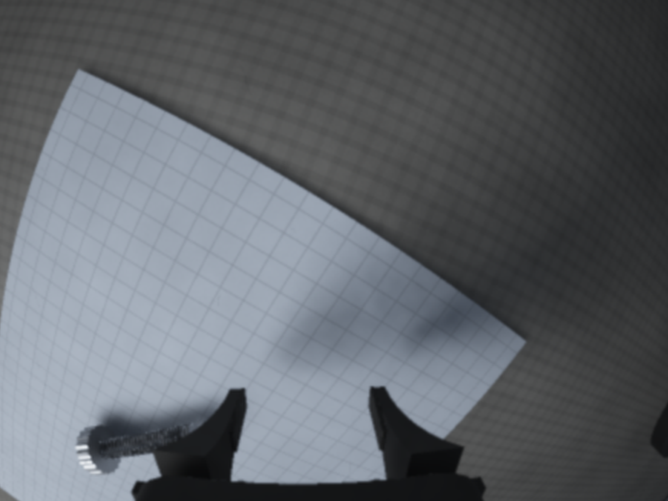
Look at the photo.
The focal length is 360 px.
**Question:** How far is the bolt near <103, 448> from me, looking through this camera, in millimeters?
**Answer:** Estimated at 139 mm.

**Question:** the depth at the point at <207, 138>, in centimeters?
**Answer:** Roughly 13.1 cm.

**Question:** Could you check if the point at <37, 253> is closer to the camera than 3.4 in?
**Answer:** no

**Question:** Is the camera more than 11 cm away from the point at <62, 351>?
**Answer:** yes

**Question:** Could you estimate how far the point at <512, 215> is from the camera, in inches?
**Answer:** The depth is 6.0 in.

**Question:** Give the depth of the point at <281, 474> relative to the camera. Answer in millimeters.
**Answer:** The camera is 172 mm from the point at <281, 474>.

